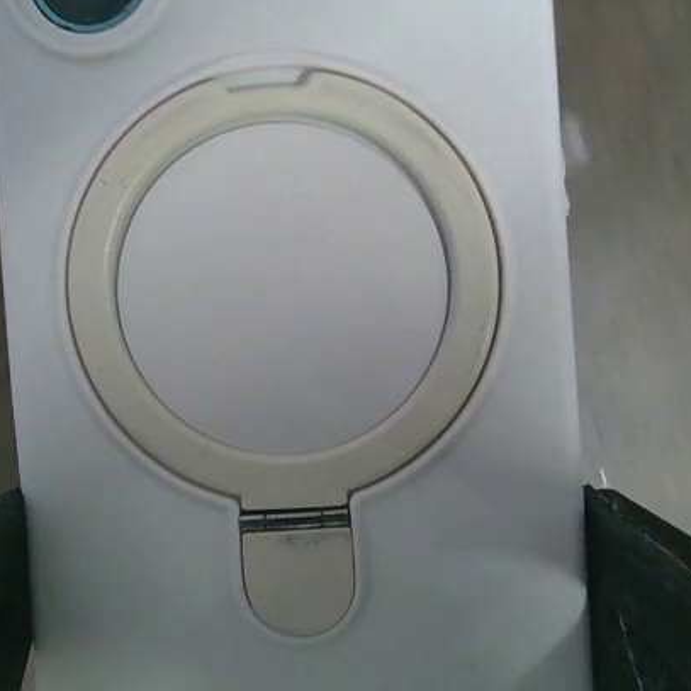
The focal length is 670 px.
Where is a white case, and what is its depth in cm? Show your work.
Position in the image: (280, 191)
Endpoints: (6, 297), (565, 267)
Size in the image = √((565 − 6)² + (297 − 267)²) = 560 px
Real size ≈ 7.2 cm
Depth = focal length × real size ÷ size in the image = 670 × 7.2 ÷ 560 = 8.6 cm
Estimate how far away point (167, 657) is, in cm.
8.6
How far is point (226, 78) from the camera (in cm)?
8.3
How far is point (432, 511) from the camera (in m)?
0.084
